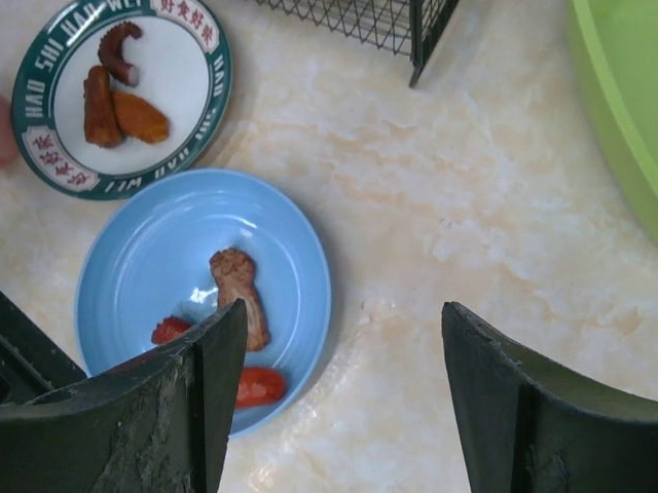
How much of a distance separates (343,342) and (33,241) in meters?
0.29

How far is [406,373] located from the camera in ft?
1.03

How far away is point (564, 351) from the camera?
0.971ft

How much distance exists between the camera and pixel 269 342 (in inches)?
13.13

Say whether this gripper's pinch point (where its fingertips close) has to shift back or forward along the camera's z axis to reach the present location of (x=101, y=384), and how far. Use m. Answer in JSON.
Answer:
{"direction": "back", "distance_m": 0.066}

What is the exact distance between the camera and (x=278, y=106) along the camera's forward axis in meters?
0.38

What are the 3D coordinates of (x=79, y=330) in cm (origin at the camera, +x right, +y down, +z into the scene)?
(-18.6, 6.3, 34.1)

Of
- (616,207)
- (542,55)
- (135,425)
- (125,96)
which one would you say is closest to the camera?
(135,425)

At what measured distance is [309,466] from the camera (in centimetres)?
31.8

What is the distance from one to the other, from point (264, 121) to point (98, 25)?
185 millimetres

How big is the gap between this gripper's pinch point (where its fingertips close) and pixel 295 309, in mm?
187

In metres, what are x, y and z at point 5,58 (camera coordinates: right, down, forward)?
(-0.309, -0.181, 0.442)

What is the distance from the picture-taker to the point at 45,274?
38.9 cm

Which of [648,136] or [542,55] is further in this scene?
[542,55]

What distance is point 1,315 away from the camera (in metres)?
0.40

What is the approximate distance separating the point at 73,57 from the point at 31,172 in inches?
4.35

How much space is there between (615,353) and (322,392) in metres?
0.21

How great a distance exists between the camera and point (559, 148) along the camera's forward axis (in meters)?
0.32

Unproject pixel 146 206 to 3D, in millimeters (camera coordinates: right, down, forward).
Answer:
(-142, -31, 356)

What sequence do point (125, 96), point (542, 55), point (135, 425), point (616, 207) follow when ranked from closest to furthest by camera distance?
point (135, 425), point (616, 207), point (542, 55), point (125, 96)

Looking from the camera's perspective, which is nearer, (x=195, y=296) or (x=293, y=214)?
(x=293, y=214)

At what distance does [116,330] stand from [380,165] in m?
0.24

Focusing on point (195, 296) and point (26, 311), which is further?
point (26, 311)

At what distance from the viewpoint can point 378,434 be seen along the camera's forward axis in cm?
31.2

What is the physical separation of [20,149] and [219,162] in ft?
0.56

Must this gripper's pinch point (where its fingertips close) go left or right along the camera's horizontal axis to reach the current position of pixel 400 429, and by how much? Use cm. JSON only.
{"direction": "right", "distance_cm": 4.5}

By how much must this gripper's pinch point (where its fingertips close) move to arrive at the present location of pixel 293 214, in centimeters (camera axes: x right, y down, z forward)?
(-3.0, -4.5, 17.7)
